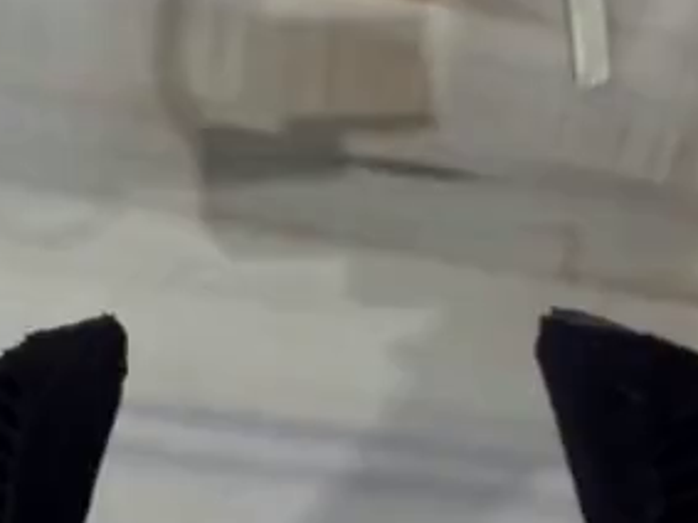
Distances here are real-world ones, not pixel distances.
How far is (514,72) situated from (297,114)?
0.079 m

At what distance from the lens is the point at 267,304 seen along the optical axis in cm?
35.3

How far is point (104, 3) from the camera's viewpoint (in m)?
0.311

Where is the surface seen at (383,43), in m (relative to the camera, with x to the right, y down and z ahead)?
(0.012, -0.077, 0.320)

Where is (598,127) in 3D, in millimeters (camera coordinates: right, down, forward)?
(91, -49, 333)

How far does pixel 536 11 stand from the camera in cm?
31.8

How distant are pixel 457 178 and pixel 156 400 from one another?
0.495 ft

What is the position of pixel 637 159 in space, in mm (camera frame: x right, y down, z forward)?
(107, -38, 338)

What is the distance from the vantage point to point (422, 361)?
0.365 meters

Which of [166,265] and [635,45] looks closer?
[635,45]

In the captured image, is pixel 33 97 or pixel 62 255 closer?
pixel 33 97

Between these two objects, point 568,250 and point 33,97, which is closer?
point 33,97

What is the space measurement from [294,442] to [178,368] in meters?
0.058

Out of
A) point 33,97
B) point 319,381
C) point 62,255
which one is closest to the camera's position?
point 33,97

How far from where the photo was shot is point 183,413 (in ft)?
1.212

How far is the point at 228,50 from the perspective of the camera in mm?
318

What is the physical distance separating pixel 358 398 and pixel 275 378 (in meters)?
0.035

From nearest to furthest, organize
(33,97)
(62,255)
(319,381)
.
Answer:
(33,97)
(62,255)
(319,381)

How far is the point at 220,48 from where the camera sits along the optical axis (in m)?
0.318

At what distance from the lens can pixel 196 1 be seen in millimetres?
312

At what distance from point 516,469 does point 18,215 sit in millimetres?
228

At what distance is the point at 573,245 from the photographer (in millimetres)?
349

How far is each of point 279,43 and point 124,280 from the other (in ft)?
0.357
